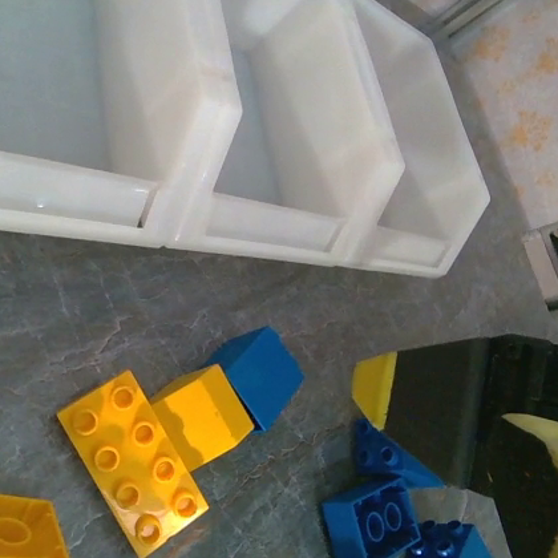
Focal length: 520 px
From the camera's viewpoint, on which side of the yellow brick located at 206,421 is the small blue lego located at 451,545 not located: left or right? left
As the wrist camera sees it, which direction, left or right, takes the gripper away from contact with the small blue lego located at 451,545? left
